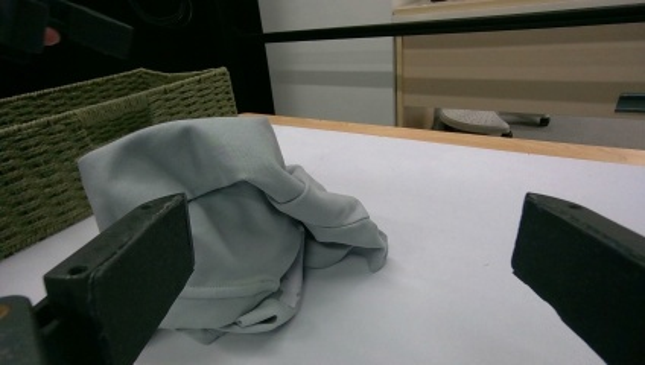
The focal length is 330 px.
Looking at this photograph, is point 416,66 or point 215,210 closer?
point 215,210

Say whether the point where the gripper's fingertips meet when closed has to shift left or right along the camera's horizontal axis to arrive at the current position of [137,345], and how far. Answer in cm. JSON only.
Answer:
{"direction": "left", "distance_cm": 4.7}

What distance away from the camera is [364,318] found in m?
0.228

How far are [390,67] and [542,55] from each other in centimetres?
59.1

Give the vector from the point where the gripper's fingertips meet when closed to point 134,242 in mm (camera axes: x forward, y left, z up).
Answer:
(-46, 47, -6)

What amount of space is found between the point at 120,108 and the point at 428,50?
4.270ft

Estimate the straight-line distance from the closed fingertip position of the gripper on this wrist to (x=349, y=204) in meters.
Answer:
0.137

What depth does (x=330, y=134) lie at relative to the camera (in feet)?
1.781

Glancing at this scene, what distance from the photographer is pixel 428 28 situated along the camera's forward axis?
3.473ft

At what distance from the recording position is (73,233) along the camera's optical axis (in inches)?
14.56

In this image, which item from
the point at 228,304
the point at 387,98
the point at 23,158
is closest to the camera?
the point at 228,304

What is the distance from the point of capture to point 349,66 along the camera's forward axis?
1.620 m

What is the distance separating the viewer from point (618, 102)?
3.717 feet

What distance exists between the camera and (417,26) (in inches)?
42.34

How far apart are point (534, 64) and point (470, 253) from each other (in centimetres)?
126.0

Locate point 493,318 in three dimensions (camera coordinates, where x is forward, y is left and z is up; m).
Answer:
(0.217, -0.113, -0.090)

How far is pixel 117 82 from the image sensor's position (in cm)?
62.7

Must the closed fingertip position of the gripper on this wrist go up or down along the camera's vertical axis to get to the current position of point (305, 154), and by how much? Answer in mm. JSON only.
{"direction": "up", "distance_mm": 47}

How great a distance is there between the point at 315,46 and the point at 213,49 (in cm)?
50.5

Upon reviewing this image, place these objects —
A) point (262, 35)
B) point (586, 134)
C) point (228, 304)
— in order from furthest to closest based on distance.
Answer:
point (586, 134) > point (262, 35) > point (228, 304)

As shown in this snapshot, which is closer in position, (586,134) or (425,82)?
(425,82)

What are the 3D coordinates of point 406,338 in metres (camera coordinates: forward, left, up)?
(0.212, -0.055, -0.101)

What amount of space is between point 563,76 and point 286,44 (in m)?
1.253

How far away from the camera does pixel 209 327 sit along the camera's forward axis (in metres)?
0.218

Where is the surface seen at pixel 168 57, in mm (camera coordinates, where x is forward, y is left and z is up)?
(1485, 694, 565)

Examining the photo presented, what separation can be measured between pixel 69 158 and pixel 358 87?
1427 mm

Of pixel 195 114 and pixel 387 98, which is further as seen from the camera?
pixel 387 98
